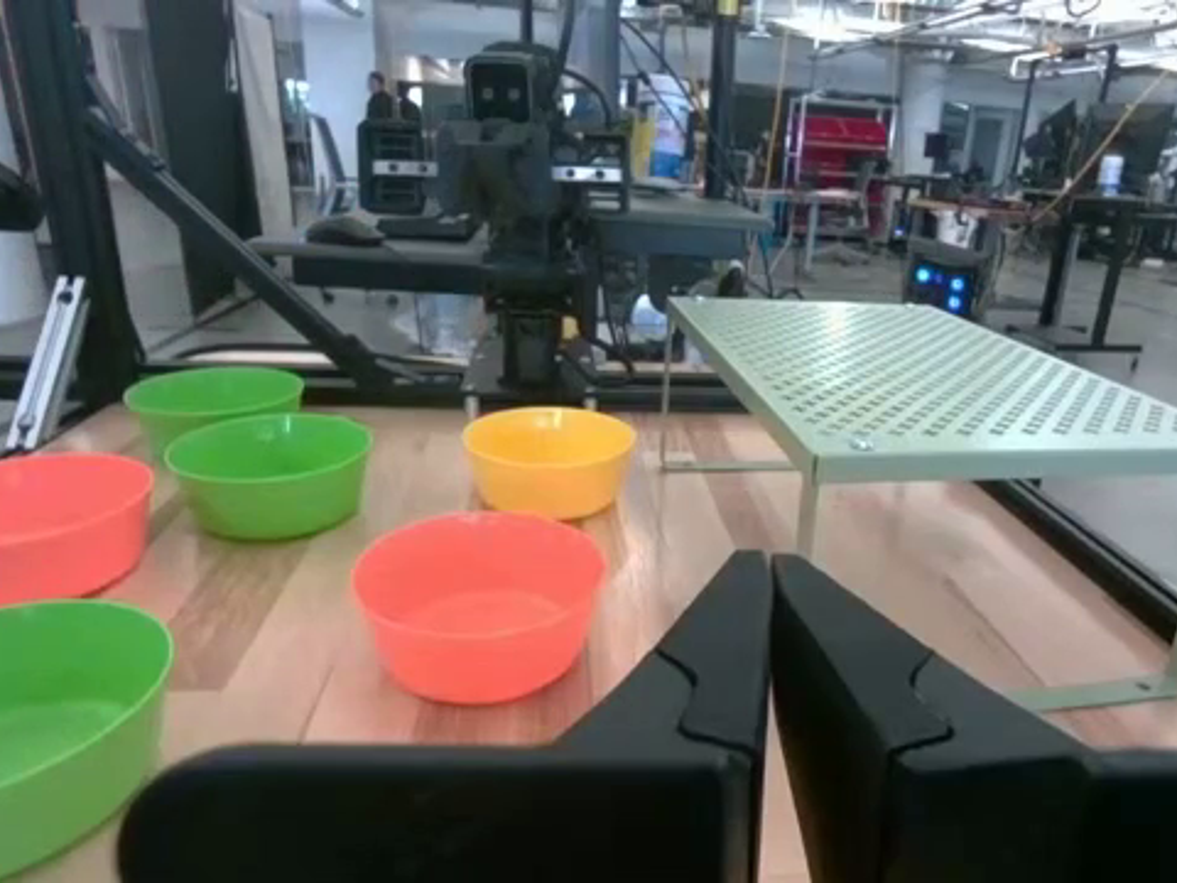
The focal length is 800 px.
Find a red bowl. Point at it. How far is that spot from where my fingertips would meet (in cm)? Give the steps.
Where the fingertips would meet: pixel (770, 585), depth ~ 10.9 cm
Red bowl: pixel (481, 602), depth ~ 43.3 cm
Forward = object depth - fingertip depth = 43.3 - 10.9 = 32.4 cm
Right of the fingertips ~ -12.5 cm
Down from the fingertips ~ 6.4 cm
Distance = sqrt(forward**2 + right**2 + down**2) = sqrt(32.4**2 + (-12.5)**2 + 6.4**2) = 35.3 cm
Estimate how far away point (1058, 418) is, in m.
0.374
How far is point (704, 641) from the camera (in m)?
0.077
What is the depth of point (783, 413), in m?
0.352
